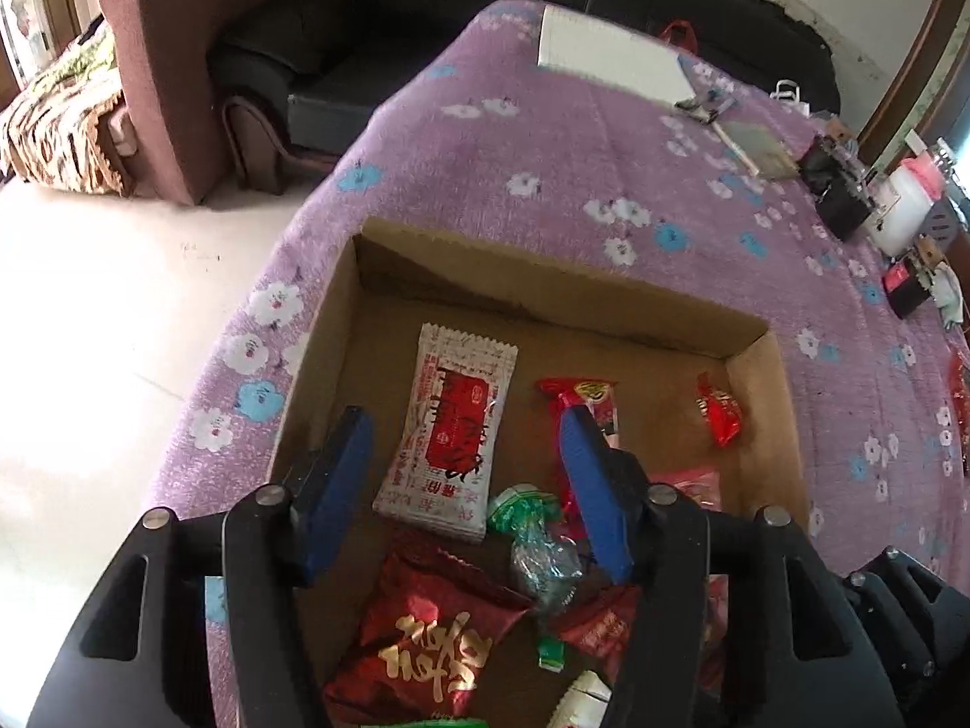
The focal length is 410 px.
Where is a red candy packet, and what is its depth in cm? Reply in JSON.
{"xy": [431, 625], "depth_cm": 9.6}
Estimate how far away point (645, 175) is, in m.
0.265
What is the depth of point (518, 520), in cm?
12.5
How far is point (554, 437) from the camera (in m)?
0.154
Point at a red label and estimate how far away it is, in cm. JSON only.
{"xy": [453, 443], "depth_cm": 13.5}
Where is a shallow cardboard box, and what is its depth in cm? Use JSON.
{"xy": [572, 320], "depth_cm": 17.6}
